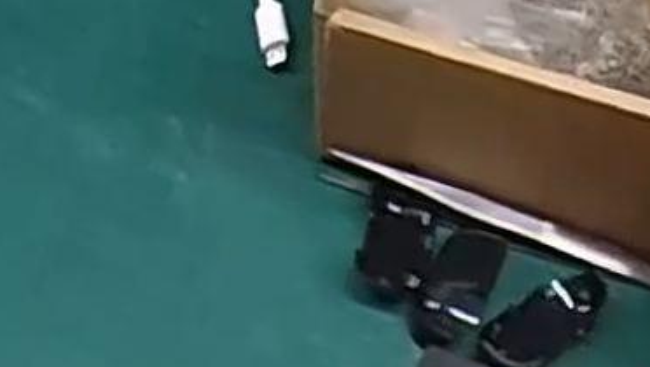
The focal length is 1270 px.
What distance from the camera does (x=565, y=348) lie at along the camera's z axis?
37.4 cm

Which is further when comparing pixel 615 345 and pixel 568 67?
pixel 568 67

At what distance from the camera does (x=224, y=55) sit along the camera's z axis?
17.35 inches

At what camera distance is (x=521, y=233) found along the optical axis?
0.40 metres

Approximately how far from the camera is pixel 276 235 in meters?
0.40

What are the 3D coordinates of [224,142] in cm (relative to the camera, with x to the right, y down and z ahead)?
(-3.3, -1.4, 42.1)

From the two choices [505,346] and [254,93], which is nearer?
[505,346]

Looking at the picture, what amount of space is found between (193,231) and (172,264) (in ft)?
0.04

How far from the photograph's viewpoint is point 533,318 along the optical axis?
38.0 cm

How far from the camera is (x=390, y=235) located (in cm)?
39.6

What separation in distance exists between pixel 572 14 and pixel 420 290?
111 mm

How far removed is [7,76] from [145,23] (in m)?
0.05

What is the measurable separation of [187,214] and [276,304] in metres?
0.04

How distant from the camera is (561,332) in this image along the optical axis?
0.38 metres

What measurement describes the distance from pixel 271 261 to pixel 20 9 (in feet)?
0.46

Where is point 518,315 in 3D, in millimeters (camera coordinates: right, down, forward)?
(58, 39, 381)

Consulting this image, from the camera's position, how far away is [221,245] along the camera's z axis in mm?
400

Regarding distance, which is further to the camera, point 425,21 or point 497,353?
point 425,21

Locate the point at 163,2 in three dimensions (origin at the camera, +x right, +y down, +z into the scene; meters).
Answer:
(-0.058, -0.065, 0.455)

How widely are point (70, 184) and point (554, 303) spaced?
15.7cm

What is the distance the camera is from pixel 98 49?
1.445 feet
